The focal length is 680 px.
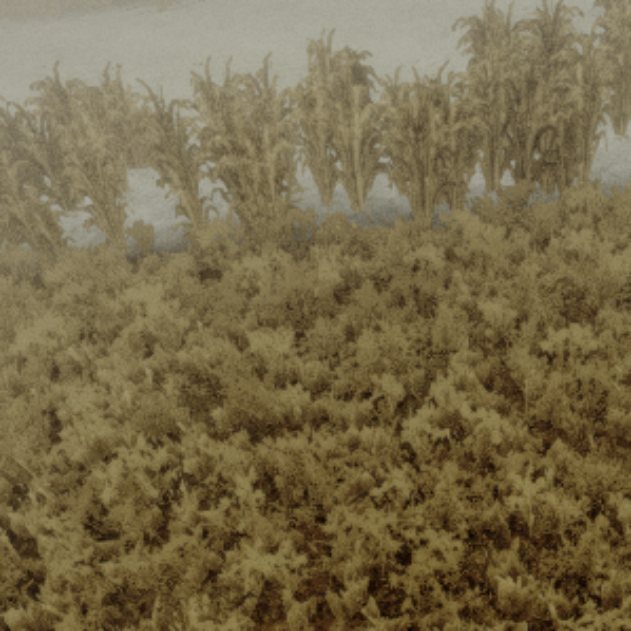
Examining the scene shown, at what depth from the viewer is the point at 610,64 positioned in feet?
33.8

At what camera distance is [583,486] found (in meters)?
5.14

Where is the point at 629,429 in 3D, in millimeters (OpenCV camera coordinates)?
(2748, 1006, 5603)

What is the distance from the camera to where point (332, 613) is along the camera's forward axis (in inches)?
191

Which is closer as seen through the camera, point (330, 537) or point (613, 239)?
point (330, 537)

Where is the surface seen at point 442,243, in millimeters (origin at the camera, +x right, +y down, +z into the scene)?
(1594, -836, 8401)

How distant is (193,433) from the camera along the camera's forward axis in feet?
21.7

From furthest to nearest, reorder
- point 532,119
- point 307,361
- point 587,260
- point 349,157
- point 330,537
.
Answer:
point 349,157, point 532,119, point 587,260, point 307,361, point 330,537

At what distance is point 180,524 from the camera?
543 cm

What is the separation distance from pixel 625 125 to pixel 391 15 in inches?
431

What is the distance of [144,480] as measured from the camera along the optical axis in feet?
19.3

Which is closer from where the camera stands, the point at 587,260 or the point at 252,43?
the point at 587,260

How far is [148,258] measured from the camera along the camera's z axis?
961 cm

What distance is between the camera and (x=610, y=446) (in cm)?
566

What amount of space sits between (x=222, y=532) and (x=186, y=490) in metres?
0.77

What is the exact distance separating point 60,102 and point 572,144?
29.8 ft

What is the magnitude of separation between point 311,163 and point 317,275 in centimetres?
286

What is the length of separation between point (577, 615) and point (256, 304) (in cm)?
493

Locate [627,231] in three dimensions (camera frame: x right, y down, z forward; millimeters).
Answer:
(3622, -936, 7700)

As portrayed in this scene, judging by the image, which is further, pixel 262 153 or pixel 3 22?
pixel 3 22

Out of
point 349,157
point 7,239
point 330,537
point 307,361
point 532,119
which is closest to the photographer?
point 330,537

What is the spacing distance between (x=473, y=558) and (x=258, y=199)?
5839mm

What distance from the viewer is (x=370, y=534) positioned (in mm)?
4939
